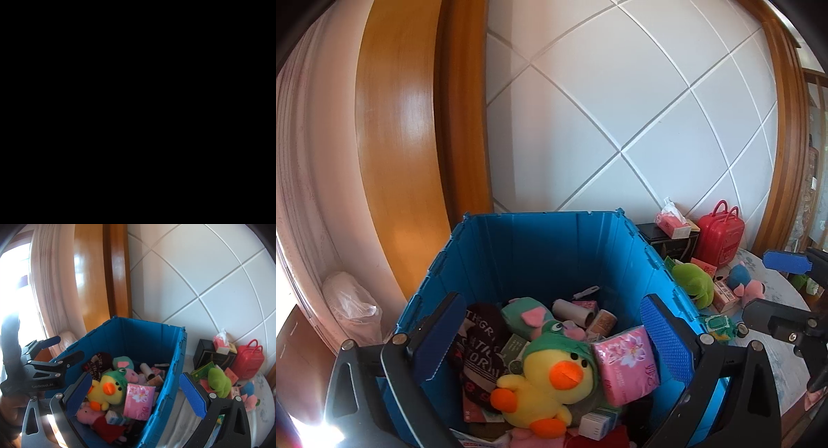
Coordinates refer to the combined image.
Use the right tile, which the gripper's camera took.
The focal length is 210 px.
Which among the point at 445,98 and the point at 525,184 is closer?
the point at 445,98

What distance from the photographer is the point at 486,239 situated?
1.812 ft

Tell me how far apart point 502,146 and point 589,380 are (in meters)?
0.652

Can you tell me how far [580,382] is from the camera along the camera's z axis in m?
0.236

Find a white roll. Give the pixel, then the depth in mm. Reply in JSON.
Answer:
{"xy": [571, 309], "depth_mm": 499}

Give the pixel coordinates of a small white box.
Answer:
[597, 423]

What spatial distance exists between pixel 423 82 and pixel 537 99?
1.144ft

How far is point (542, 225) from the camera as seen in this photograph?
21.54 inches

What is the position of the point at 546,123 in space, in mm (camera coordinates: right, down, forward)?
(-12, -343, 601)

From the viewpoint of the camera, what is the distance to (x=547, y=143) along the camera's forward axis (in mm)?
633

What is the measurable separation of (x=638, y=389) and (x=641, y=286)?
196 mm

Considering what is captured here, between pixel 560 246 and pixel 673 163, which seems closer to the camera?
pixel 560 246

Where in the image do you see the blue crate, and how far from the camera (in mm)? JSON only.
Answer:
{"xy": [538, 248], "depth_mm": 573}

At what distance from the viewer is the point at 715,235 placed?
2.100ft

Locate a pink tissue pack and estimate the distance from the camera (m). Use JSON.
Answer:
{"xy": [626, 366], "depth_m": 0.254}

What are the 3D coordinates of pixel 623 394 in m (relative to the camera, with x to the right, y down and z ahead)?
(0.107, 0.239, 0.232)

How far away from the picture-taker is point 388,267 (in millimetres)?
799

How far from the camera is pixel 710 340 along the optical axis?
6.1cm

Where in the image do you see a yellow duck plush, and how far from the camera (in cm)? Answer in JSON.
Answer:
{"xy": [548, 379], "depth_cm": 23.7}

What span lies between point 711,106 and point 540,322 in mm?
1000

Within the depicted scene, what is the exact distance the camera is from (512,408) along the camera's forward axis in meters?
0.217
